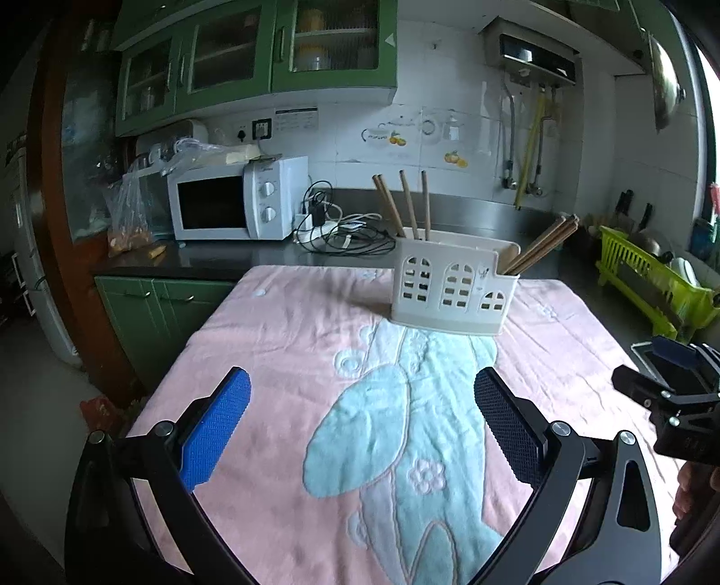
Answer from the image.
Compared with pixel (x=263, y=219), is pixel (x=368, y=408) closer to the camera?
yep

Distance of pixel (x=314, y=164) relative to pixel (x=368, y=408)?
around 978 millimeters

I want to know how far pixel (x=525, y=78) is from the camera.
around 727 millimeters

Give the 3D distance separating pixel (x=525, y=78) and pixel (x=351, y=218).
around 972 millimeters

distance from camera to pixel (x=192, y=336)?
around 375 millimeters

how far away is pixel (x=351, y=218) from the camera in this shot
around 1053 millimeters

